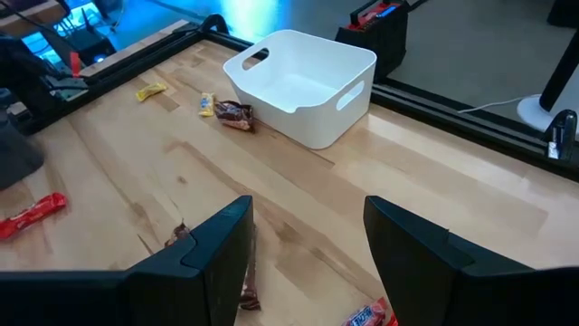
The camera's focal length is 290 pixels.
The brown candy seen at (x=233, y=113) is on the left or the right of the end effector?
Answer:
Left
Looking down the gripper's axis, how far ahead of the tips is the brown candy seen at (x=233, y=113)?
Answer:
34.0cm
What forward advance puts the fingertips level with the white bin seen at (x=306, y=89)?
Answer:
40.5cm
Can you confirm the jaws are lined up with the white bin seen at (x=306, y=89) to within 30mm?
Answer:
Yep
